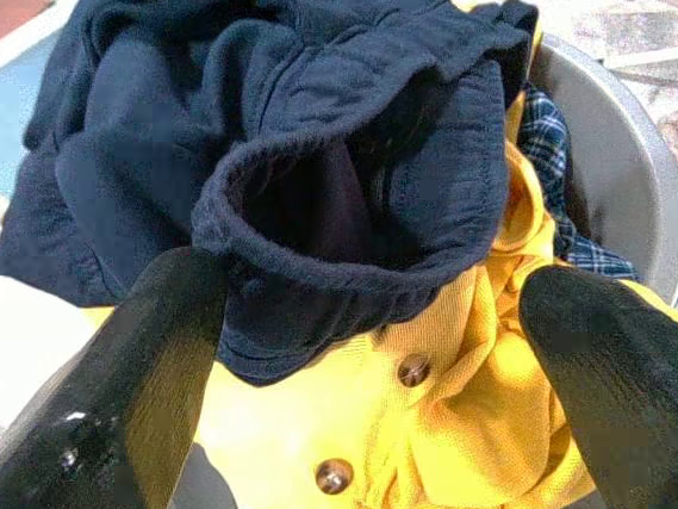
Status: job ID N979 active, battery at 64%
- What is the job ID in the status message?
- N979
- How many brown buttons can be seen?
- Two buttons
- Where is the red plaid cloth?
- The plaid cloth is dark blue and white rather than red, and it is on the right side by the rim of the metal container.
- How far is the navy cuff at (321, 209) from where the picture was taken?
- approx. 5.1 inches
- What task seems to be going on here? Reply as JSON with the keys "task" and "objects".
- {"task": "handling laundry in a metal basin", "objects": ["navy garment", "yellow garment", "plaid cloth"]}
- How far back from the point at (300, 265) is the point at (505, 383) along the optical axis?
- approx. 2.9 inches
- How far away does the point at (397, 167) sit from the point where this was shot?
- approx. 6.3 inches
